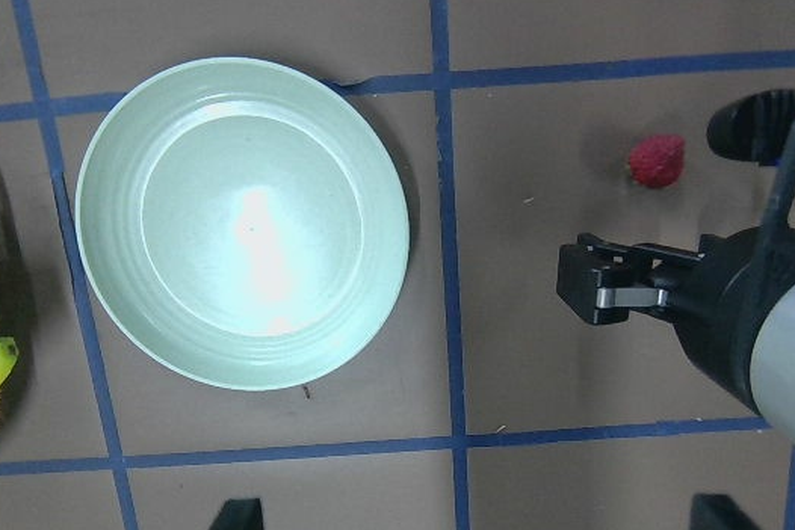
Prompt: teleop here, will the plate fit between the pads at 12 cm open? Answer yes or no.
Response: No

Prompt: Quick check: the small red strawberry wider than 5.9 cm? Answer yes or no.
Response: No

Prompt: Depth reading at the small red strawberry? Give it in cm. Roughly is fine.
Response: 41 cm

